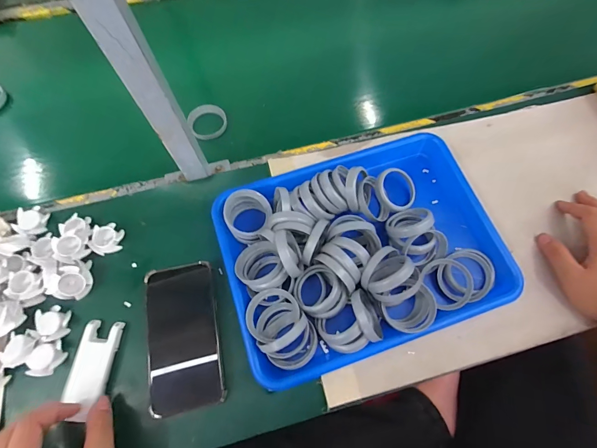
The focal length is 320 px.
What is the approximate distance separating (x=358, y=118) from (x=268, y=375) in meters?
0.678

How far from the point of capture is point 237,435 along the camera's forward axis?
1.129 feet

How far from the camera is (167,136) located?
1.215 feet

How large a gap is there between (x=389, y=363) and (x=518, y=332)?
0.551 ft

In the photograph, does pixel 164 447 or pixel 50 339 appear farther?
pixel 50 339

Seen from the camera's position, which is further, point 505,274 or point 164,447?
point 505,274

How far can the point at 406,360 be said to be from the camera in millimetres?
366

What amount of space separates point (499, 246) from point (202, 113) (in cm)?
47.0

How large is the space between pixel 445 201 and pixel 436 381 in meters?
0.268

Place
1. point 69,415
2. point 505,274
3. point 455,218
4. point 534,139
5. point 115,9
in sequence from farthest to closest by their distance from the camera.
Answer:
1. point 534,139
2. point 455,218
3. point 505,274
4. point 69,415
5. point 115,9

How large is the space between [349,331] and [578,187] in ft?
1.352

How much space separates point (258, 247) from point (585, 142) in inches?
21.31

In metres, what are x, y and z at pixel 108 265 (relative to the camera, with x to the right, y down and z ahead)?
(-0.245, 0.054, 0.424)

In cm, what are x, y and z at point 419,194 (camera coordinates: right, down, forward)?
(17.7, -4.2, 46.2)

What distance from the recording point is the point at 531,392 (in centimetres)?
39.4

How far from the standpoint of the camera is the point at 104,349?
1.222ft

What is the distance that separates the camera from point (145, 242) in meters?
0.434

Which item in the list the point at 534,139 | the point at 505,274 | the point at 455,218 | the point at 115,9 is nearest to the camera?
the point at 115,9

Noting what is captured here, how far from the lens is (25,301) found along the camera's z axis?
1.299 ft

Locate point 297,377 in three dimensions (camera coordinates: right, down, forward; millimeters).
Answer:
(0, 169, 349)

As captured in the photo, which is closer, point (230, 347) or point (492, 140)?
point (230, 347)

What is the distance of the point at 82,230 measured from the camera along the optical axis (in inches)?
16.84

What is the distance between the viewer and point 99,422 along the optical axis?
322 millimetres
